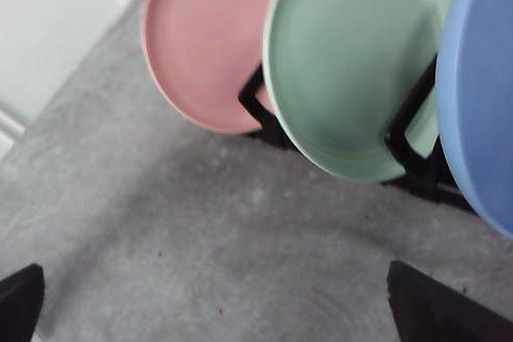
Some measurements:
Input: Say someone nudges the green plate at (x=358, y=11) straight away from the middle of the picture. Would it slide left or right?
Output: Right.
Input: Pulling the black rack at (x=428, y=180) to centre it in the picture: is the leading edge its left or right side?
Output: Left.
